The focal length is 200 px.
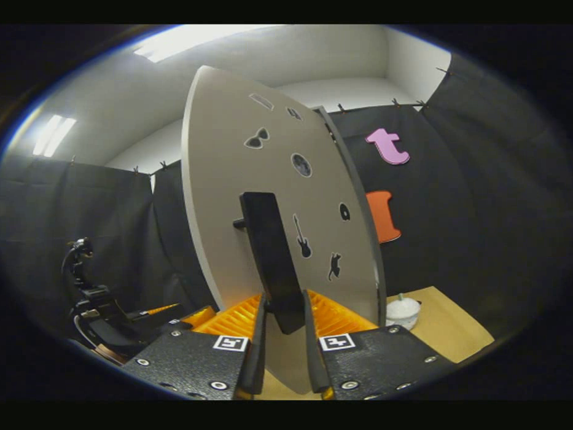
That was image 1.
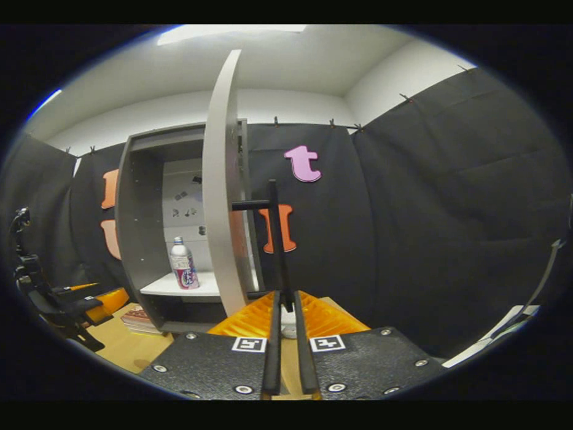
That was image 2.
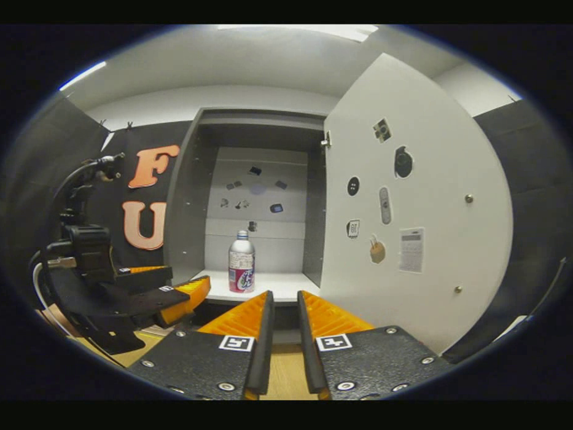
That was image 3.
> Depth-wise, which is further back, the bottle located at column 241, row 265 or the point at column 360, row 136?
the bottle located at column 241, row 265
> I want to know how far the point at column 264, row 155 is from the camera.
approx. 79.1 cm
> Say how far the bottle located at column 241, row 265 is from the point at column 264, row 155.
approx. 54.1 cm
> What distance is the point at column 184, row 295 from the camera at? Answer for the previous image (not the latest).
approx. 46.9 cm
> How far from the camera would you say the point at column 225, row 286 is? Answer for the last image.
approx. 50.1 cm
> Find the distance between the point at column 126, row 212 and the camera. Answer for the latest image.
approx. 77.9 cm
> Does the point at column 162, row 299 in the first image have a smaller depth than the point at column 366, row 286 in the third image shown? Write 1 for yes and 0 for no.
0
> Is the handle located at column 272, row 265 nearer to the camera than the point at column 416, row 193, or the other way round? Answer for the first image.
the handle located at column 272, row 265
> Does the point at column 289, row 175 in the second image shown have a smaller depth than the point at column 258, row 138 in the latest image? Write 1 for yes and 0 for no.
0
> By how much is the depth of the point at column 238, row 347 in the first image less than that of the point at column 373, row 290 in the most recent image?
19.5 cm
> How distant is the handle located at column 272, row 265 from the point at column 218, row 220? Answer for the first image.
approx. 4.9 cm
